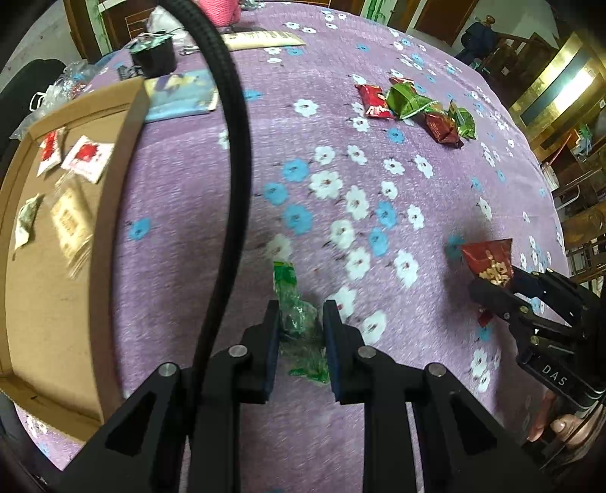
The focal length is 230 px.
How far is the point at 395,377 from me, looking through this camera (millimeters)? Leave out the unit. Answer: 64
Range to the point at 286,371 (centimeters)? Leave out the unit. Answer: 12.7
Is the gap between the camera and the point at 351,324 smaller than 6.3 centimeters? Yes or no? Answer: No.
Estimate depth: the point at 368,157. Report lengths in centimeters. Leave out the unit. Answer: 18.7
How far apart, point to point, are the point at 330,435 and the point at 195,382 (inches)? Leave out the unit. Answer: 4.4
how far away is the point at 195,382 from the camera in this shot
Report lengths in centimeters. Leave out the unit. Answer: 5.9
